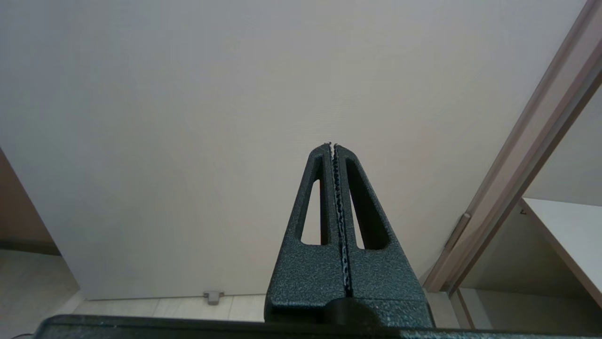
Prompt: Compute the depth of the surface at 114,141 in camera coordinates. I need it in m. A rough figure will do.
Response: About 0.53 m

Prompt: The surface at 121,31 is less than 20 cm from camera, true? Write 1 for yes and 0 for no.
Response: 0

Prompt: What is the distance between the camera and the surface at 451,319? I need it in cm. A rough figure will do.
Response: About 80 cm

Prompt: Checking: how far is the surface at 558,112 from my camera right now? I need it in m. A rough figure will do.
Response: About 0.50 m

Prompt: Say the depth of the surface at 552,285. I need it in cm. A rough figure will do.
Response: About 75 cm

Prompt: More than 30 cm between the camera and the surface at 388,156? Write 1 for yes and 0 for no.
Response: 1

